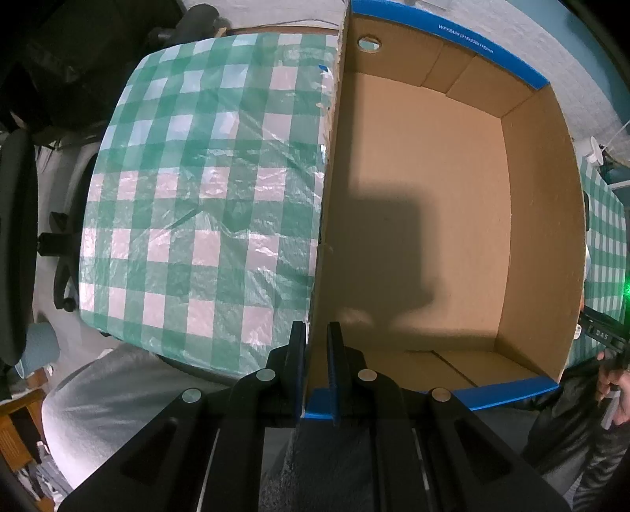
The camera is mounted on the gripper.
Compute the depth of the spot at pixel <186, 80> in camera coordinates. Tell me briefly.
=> About 8.3 inches.
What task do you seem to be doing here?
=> Possibly putting items into a box.
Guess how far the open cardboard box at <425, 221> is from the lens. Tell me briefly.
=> It's about 8.5 inches away.
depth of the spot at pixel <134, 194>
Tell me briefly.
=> The depth is 8.6 inches.
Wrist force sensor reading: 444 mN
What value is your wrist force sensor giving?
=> The wrist force sensor reads 444 mN.
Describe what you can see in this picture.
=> An empty open cardboard box with blue edges sits beside a green and white checked covering, with black gripper fingers at the bottom and a person's hand holding a device at the right.
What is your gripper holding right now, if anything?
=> There is nothing visible between the gripper's fingers.
